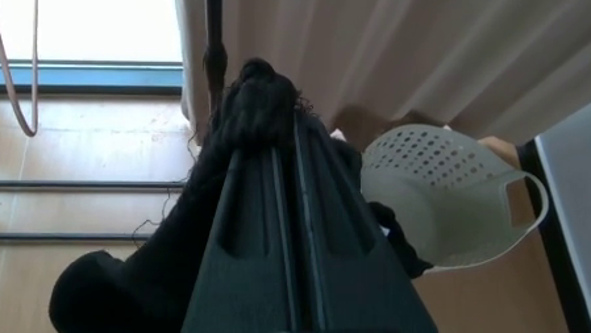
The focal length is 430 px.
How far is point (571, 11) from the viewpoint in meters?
0.779

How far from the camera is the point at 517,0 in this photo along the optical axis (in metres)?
0.761

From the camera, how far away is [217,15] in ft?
1.553

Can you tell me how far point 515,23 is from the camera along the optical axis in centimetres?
81.5

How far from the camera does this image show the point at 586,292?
1.518m

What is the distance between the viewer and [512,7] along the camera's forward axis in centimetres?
77.9

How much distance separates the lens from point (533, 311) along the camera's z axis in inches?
62.79
